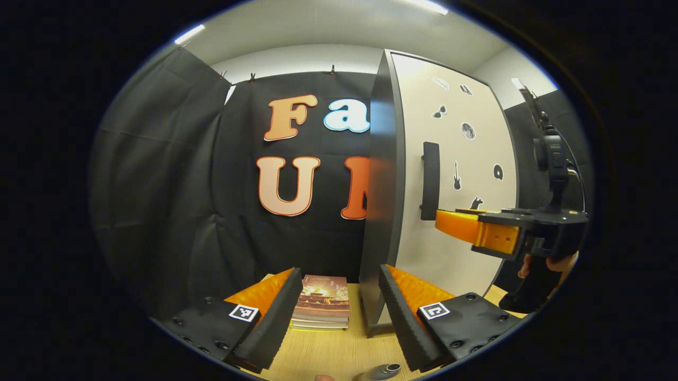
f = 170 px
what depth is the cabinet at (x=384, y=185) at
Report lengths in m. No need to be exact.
~0.38 m.
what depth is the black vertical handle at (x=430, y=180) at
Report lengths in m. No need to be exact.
~0.24 m.
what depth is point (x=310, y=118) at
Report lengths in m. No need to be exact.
~0.78 m.
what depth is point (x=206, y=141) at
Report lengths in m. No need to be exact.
~0.66 m.
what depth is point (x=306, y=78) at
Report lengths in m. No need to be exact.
~0.80 m.
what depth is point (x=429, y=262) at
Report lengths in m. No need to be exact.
~0.27 m.
